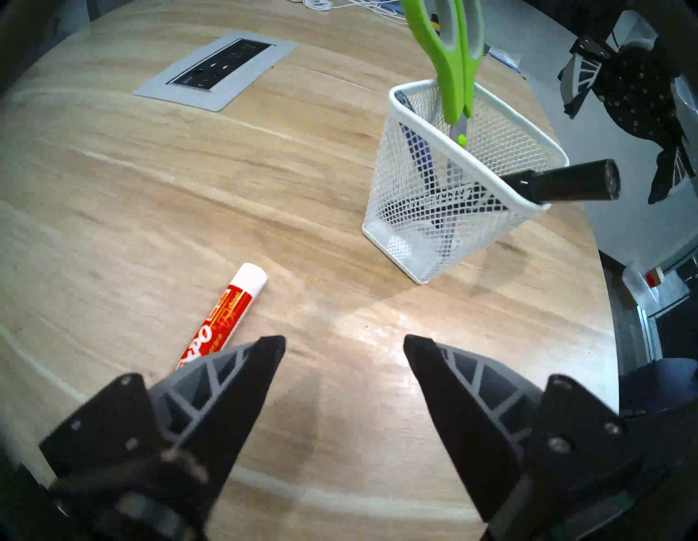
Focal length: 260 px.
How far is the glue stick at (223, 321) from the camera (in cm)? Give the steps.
True size ~ 1.7 cm
Edge pixels: (210, 313), (235, 329)
Apparent size = sqrt((235 - 210)**2 + (329 - 313)**2) = 30 px
Distance from the camera = focal length * true size / apparent size = 260 * 1.7 / 30 = 14.7 cm
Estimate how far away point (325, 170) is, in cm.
24.5
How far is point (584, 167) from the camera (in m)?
0.081
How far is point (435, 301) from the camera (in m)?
0.203
